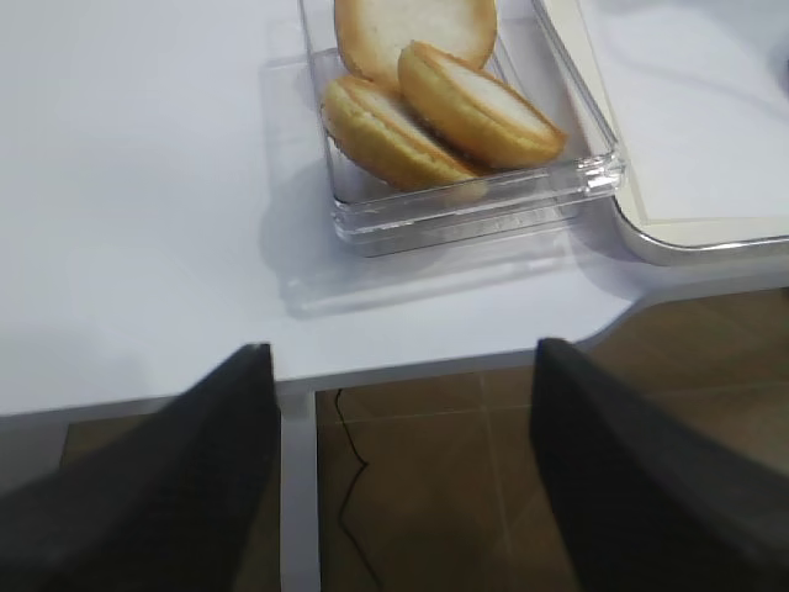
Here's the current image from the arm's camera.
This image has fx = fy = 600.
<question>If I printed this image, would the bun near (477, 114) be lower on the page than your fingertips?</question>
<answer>no</answer>
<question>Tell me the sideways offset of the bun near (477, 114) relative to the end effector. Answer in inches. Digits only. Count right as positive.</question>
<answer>+1.5</answer>
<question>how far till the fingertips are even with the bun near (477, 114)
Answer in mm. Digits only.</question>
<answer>178</answer>
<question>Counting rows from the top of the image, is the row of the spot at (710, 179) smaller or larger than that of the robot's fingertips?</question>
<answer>smaller</answer>
